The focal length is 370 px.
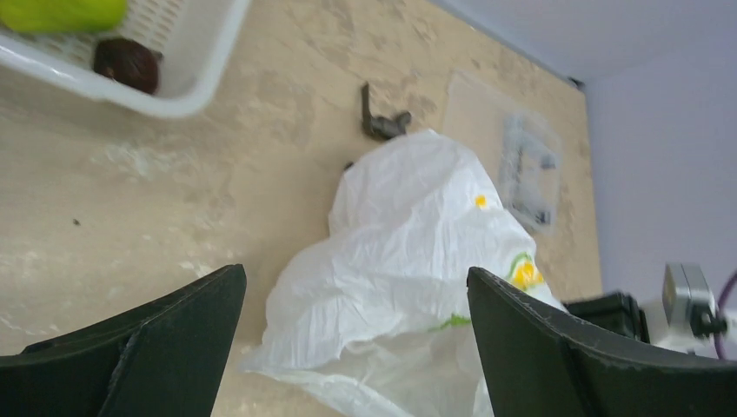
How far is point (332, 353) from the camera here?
0.266 meters

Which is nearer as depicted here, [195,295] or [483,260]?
[195,295]

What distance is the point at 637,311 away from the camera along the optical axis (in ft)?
1.071

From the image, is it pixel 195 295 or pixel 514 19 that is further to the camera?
pixel 514 19

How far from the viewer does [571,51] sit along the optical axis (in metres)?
0.785

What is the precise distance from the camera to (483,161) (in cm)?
62.8

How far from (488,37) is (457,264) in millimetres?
565

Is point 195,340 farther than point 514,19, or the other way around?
point 514,19

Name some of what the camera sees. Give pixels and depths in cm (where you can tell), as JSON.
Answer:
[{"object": "dark brown fruit", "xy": [128, 64], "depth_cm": 29.8}, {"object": "small black hammer", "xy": [379, 122], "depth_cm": 47.3}, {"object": "white mesh basket", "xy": [201, 69]}, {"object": "green fruit", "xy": [61, 13]}]

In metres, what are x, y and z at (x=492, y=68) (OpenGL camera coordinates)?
(0.216, 0.263, -0.680)

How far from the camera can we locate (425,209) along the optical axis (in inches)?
11.93

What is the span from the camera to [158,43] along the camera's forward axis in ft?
1.159

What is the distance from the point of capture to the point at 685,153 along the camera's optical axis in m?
0.731

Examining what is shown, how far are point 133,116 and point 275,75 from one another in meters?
0.155

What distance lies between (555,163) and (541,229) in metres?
0.148

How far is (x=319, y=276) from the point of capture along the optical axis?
0.916ft

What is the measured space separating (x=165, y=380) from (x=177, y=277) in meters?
0.285

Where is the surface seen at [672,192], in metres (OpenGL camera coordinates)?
(0.597, 0.039, -0.739)
